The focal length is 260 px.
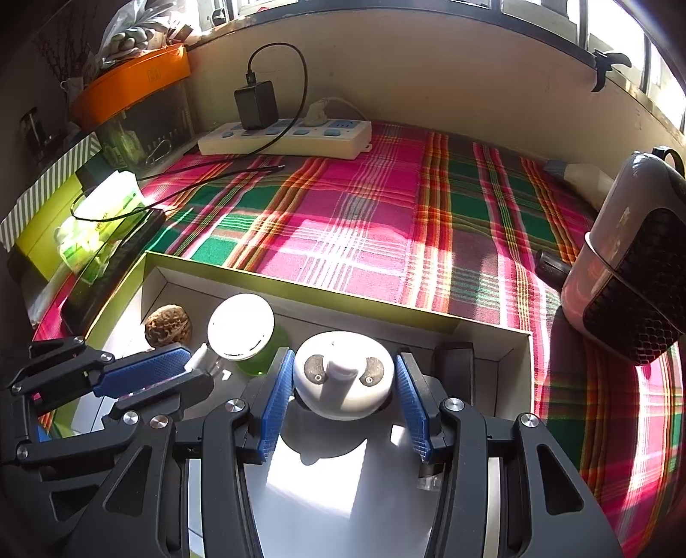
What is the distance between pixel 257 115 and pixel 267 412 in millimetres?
348

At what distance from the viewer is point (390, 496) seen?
9.2 centimetres

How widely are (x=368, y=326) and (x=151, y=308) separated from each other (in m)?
0.160

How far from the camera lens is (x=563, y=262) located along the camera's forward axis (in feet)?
0.512

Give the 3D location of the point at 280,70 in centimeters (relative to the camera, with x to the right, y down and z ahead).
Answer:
(-9.8, -35.0, 30.9)

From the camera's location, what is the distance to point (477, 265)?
170 mm

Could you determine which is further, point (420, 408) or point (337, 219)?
point (337, 219)

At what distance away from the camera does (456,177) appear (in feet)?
0.800

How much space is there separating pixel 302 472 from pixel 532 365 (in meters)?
0.115

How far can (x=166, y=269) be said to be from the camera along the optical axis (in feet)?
0.516

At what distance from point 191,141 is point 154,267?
0.392 metres

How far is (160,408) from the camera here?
3.31 inches

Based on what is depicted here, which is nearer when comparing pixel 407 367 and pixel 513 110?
pixel 407 367

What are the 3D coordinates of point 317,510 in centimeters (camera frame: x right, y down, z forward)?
(-1.1, 10.3, 8.9)

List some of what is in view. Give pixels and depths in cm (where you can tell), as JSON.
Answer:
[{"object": "walnut", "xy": [168, 331], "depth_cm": 12.6}, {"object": "small heater", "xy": [635, 275]}, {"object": "black charger", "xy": [257, 106], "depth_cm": 26.9}, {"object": "white lid", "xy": [242, 326], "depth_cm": 11.4}, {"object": "round white panda-face gadget", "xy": [343, 376], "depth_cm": 10.2}]

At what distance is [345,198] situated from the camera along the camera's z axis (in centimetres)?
21.7

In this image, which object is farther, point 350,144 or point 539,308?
point 350,144

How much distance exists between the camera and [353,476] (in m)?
0.099
